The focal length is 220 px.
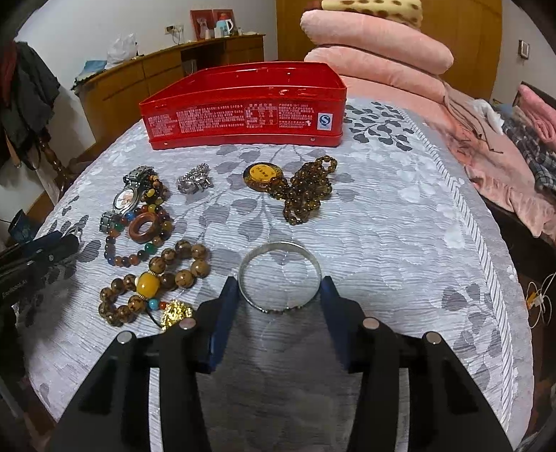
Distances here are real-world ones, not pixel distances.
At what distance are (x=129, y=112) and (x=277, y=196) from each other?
1.609 meters

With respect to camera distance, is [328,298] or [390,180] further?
[390,180]

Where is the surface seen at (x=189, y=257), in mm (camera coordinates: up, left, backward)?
(-21, 60, -139)

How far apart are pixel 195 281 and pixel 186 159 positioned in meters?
0.154

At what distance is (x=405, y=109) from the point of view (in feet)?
1.117

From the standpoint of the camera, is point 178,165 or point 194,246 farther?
point 178,165

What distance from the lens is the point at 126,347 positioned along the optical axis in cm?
5.4

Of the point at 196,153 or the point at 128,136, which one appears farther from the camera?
the point at 128,136

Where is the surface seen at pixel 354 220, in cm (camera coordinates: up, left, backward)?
(0.4, -5.7, -15.7)

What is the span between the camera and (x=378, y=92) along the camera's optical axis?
617 millimetres

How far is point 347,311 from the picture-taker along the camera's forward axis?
0.079 meters

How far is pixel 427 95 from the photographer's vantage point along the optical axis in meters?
0.616

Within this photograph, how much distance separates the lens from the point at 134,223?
15.4 centimetres

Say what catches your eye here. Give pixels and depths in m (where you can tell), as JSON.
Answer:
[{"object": "amber pendant", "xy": [296, 188], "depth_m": 0.169}, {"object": "round silver bangle", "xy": [279, 277]}]

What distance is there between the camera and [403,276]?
0.125 metres

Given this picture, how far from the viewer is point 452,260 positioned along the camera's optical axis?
128mm

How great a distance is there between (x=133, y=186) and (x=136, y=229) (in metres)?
0.058

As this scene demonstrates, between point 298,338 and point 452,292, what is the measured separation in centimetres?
11.1
